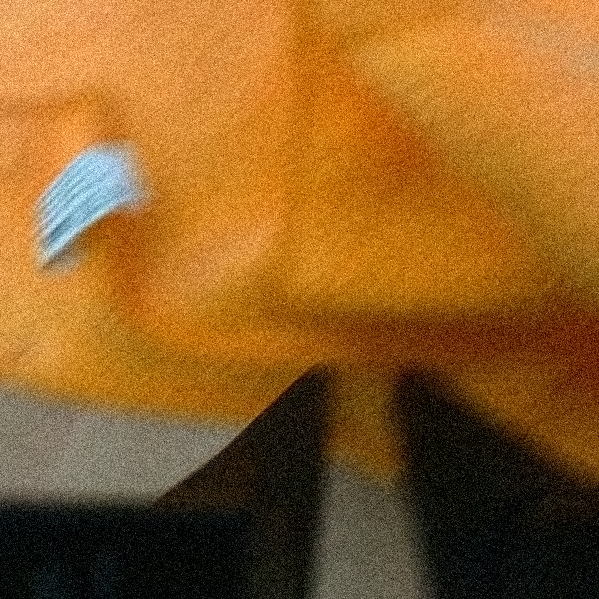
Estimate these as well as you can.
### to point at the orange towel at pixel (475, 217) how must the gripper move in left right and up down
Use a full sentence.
To face the orange towel at pixel (475, 217) head-on, the hand should translate 1.9 centimeters right and 3.7 centimeters up.

